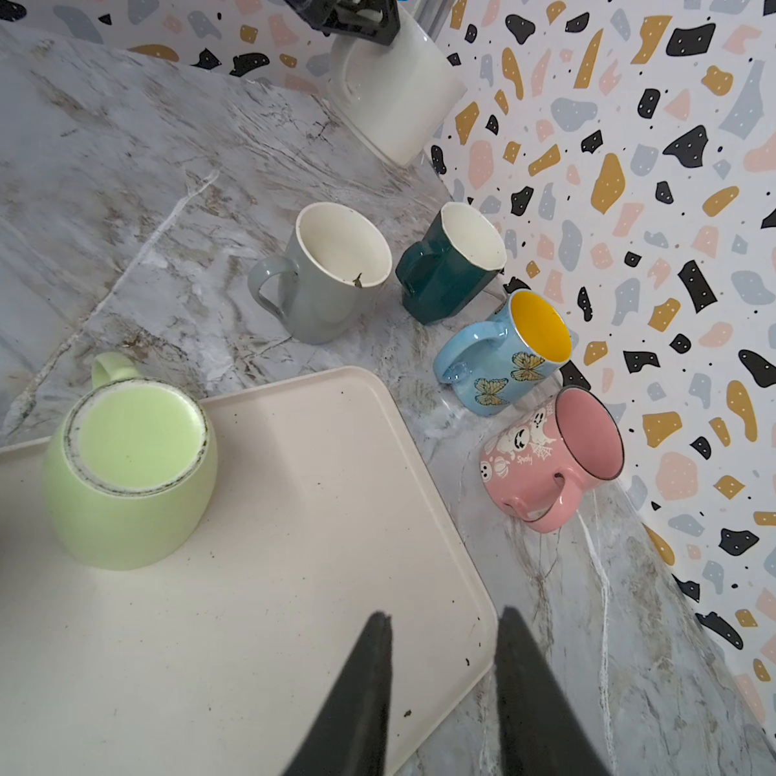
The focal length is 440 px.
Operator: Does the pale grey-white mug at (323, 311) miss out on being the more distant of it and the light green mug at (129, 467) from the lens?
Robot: no
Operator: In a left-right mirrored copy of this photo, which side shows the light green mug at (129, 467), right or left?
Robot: right
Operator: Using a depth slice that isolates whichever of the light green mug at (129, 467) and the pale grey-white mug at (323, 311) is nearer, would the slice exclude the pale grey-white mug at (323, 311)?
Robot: yes
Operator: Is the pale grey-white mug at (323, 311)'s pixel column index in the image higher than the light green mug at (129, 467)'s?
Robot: yes
